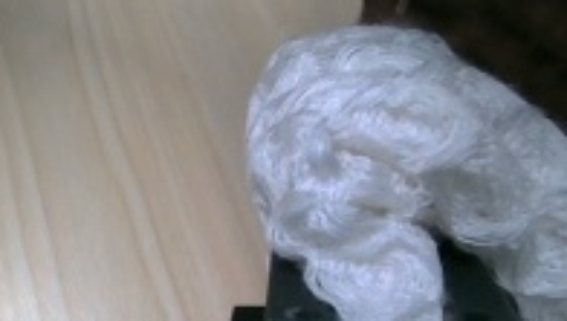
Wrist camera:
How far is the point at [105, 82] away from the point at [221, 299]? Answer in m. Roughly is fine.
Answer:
It comes to 0.07 m.
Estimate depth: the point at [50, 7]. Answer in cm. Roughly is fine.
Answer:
20 cm from the camera.
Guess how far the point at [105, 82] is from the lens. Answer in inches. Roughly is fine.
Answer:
The point at [105, 82] sits about 7 in away.
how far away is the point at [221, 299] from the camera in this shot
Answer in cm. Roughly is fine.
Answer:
I'd say 15 cm.
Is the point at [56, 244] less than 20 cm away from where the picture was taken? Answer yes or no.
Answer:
yes
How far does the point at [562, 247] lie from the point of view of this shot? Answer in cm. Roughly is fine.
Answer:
The depth is 8 cm.
